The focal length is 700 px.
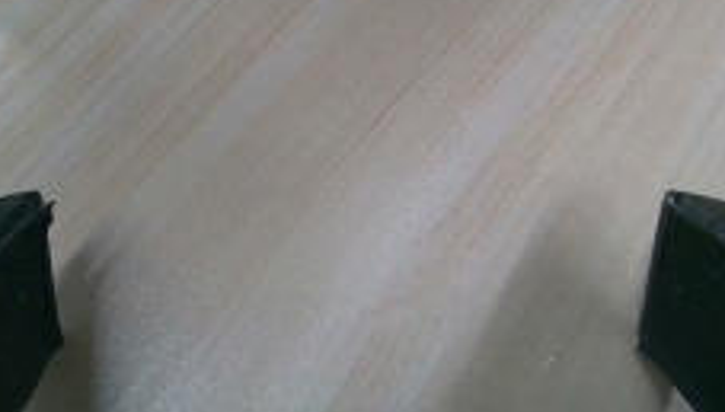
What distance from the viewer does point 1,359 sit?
7.1 centimetres

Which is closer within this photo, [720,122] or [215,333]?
[215,333]

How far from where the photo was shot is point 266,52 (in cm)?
12.2

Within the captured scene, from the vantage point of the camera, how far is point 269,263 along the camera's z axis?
0.105 meters

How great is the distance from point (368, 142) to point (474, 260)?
0.026 meters

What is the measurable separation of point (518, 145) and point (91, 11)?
0.262 ft

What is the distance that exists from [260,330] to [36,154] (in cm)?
4.7

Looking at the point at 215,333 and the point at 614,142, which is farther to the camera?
the point at 614,142

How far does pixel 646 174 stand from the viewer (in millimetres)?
120

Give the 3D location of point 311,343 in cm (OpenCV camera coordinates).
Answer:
(-0.8, 2.0, 10.1)

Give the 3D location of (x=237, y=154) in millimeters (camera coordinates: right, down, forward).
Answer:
(-21, -8, 112)

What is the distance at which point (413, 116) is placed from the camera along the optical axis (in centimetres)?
12.0

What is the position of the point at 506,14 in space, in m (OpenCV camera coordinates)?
(0.026, -0.036, 0.132)

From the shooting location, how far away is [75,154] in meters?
0.109

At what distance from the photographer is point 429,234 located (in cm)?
11.0

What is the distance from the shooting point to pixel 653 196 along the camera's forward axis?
4.65 inches

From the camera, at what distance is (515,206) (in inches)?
4.50

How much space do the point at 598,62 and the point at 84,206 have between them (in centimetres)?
9.3

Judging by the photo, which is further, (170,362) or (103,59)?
(103,59)

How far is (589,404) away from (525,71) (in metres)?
0.057
